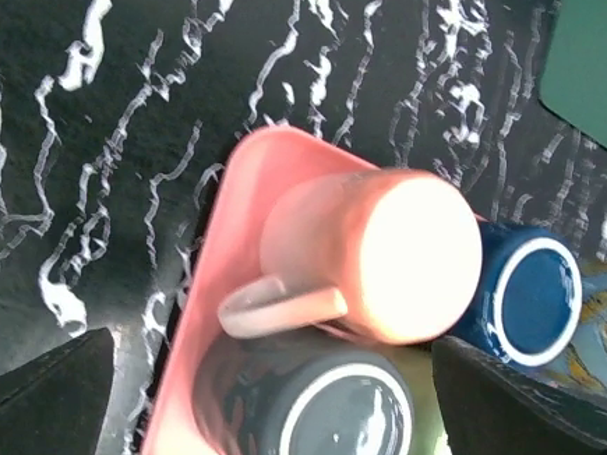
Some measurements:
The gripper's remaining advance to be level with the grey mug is 1.8 centimetres.
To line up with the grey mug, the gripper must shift right.
